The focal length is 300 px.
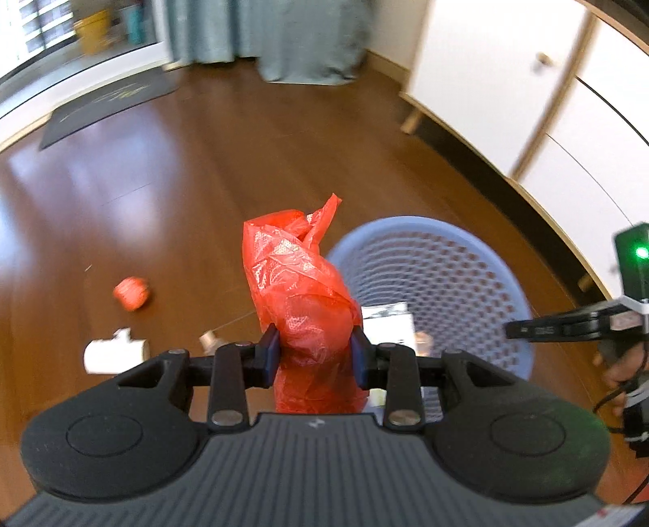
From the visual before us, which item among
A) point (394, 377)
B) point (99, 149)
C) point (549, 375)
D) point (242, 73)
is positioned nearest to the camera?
point (394, 377)

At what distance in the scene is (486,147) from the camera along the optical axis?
0.573 meters

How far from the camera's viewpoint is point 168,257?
498 mm

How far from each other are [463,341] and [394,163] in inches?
19.81

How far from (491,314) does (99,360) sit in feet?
1.906

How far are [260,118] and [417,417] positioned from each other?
0.871 metres

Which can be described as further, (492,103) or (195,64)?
(195,64)

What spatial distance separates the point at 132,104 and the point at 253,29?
1.689 ft

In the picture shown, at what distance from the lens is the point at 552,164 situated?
0.463 m

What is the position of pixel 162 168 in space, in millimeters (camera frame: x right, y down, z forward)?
(-401, -241, 630)

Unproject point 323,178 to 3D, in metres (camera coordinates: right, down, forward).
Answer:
(-0.004, -0.194, 0.648)

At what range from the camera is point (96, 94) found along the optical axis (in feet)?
2.775

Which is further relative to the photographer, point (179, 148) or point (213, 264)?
point (179, 148)

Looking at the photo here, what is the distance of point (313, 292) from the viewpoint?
5.13 inches

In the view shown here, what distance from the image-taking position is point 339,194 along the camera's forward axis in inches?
24.58

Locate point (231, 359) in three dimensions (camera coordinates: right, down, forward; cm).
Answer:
(-3.1, 3.0, 9.0)

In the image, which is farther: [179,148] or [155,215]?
[179,148]

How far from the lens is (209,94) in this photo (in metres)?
0.850

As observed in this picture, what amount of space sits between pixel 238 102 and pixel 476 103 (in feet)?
2.292

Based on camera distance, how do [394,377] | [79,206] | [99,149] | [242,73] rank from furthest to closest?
[242,73], [99,149], [79,206], [394,377]

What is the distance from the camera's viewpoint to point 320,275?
0.435 ft

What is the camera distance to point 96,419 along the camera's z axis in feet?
0.156

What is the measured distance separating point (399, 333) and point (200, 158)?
1.981 ft
